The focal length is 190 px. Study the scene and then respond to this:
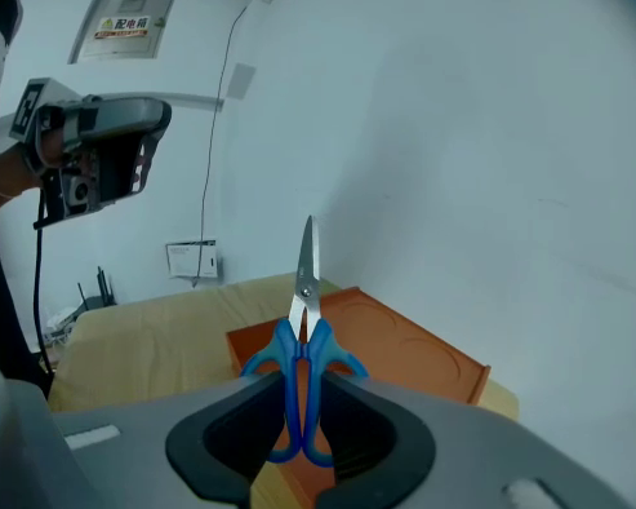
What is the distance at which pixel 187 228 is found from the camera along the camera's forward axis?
0.99 m

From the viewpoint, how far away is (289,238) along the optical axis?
0.66 metres

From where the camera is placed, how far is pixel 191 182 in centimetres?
92.8

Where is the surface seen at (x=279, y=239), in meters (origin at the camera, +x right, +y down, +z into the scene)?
(-0.141, -0.056, 0.706)

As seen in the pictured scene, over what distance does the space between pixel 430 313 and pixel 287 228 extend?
0.50 metres

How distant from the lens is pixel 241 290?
442mm

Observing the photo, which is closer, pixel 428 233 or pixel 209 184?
pixel 428 233

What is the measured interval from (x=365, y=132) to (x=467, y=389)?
0.49 meters

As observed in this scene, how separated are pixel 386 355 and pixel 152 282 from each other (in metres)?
1.30

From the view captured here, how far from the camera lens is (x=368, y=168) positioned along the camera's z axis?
16.18 inches

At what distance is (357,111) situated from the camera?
412 millimetres

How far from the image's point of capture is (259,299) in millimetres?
415

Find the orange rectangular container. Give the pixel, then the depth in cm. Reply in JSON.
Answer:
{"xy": [412, 352], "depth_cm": 22.1}

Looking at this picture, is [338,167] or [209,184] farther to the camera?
[209,184]

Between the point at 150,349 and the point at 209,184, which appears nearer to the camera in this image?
the point at 150,349

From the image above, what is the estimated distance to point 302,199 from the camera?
23.07 inches

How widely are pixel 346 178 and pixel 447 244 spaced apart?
268 mm

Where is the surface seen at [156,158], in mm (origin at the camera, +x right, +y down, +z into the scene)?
(-815, -525, 782)
